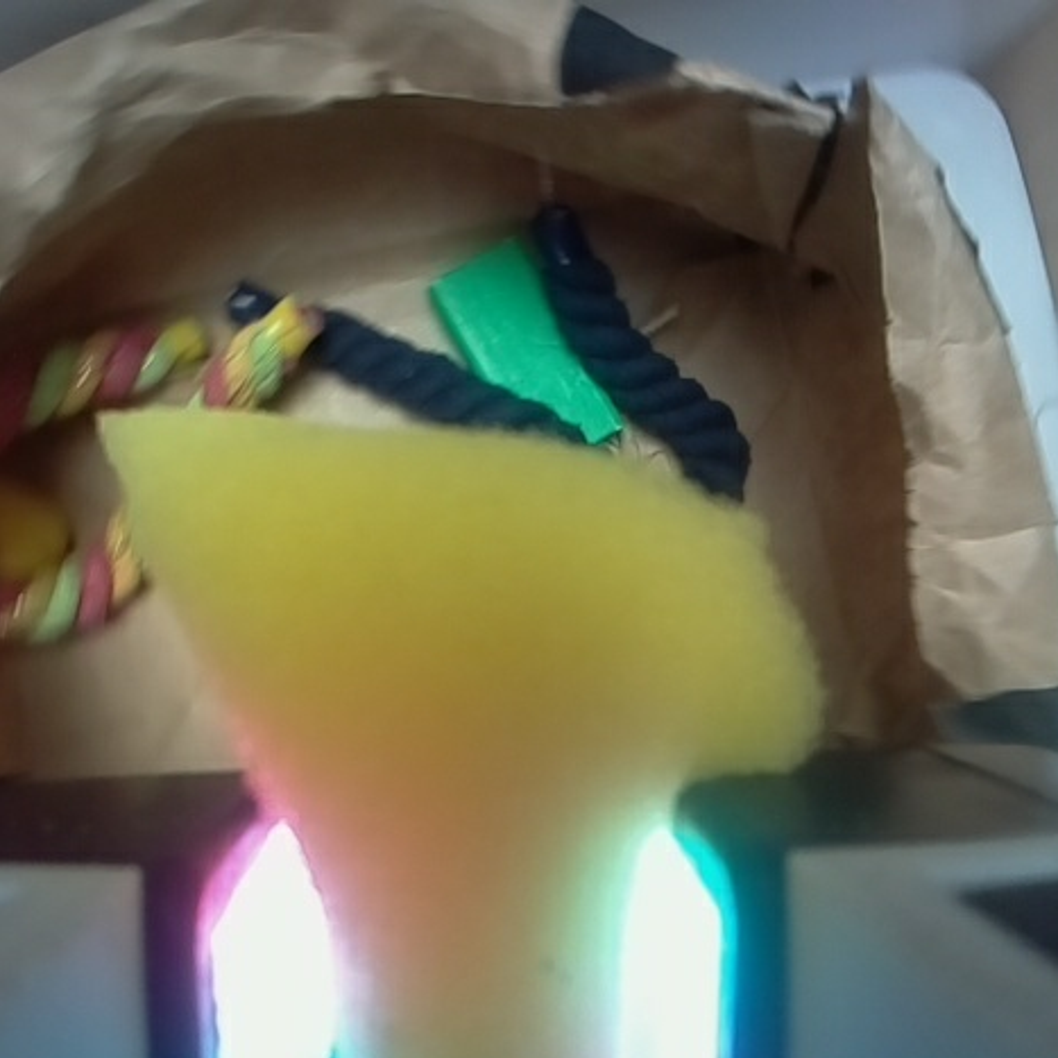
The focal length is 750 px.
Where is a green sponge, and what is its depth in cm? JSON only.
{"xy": [526, 334], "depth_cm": 18.2}
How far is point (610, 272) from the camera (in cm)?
18.3
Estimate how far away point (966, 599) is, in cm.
11.3
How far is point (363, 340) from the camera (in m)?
0.183
